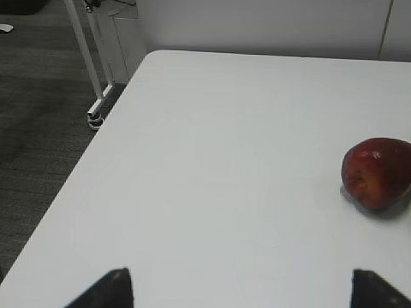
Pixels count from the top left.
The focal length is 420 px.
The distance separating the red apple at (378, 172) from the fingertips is 13 inches.
